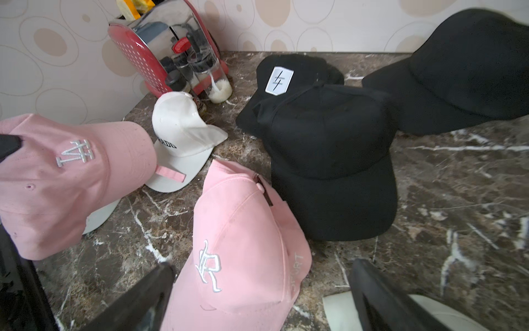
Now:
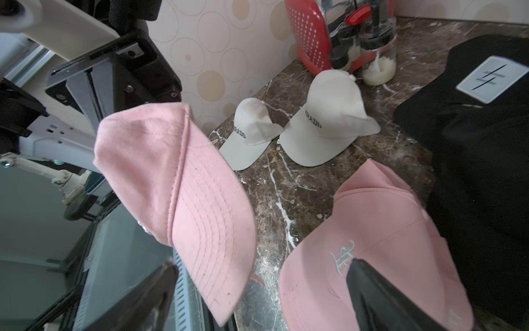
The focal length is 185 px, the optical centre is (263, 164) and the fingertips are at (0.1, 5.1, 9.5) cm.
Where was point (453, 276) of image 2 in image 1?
[294, 226]
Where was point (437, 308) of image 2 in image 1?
[281, 258]
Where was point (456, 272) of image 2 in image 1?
[297, 223]
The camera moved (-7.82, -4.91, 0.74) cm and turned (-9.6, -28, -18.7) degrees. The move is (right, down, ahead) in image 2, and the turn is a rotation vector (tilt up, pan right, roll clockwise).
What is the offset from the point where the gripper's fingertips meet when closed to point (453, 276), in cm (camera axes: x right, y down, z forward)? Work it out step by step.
In image 1: (294, 226)
Lens distortion: small
Corrected for the turn = (294, 226) rotated by (9.6, 28, 18.7) degrees = (376, 225)
Shift in x = 376 - 453 = -77 px
Pixels from centre = 376 - 263 = 113 px
Depth = (focal length × move right - pixels from centre × move ahead) / shift = (185 × (-7.82) - 113 × 0.74) / (-77) = (-1446.7 - 83.62) / (-77) = -1530.32 / (-77) = 19.9 cm
Right of the camera ≈ 20.5 cm
Down from the camera ≈ 11.3 cm
From the fingertips = (right, down, depth) - fingertips = (20.5, 11.3, 19.9) - (0.1, 5.1, 9.5) = (20.4, 6.2, 10.4) cm
Between the fingers? no
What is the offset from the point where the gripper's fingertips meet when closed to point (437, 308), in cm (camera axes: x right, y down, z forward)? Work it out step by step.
In image 1: (281, 258)
Lens distortion: small
Corrected for the turn = (281, 258) rotated by (9.6, 28, 18.7) degrees = (347, 248)
Shift in x = 347 - 437 = -90 px
Pixels from centre = 347 - 263 = 84 px
Depth = (focal length × move right - pixels from centre × move ahead) / shift = (185 × (-7.82) - 84 × 0.74) / (-90) = (-1446.7 - 62.16) / (-90) = -1508.86 / (-90) = 16.8 cm
Right of the camera ≈ 15.9 cm
Down from the camera ≈ 12.2 cm
From the fingertips = (right, down, depth) - fingertips = (15.9, 12.2, 16.8) - (0.1, 5.1, 9.5) = (15.8, 7.1, 7.3) cm
Between the fingers? no
